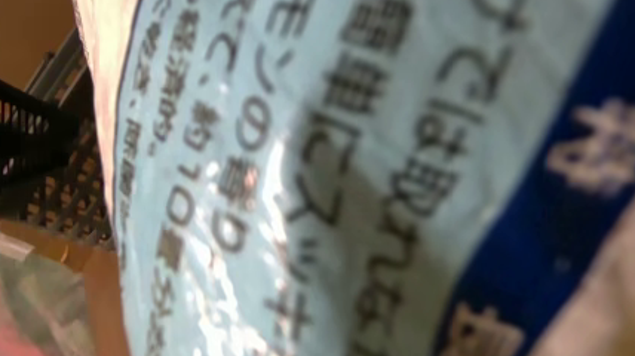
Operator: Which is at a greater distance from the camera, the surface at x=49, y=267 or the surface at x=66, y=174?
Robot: the surface at x=49, y=267
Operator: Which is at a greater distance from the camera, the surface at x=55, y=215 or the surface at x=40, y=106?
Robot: the surface at x=55, y=215
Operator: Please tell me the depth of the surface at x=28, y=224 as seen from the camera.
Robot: 48.4 cm
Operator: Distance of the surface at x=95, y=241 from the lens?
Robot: 53.5 cm
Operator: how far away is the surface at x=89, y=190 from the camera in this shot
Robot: 49.6 cm
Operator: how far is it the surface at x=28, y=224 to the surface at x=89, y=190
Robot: 7.4 cm
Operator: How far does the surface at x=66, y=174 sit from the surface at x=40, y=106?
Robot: 20.2 cm
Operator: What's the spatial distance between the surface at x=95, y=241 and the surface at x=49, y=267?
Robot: 48.7 cm
